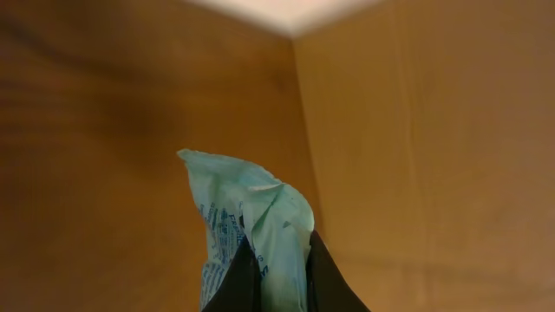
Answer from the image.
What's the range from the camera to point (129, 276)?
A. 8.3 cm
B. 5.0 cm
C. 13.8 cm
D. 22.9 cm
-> D.
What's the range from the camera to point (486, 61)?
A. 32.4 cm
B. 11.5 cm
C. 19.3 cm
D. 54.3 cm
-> A.
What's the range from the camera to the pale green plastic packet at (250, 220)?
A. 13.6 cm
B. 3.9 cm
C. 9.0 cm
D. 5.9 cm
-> C.
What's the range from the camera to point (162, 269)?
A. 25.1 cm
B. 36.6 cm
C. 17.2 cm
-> A.
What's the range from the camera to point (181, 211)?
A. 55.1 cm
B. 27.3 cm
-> B.
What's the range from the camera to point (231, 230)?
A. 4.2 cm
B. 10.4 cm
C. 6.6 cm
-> B.
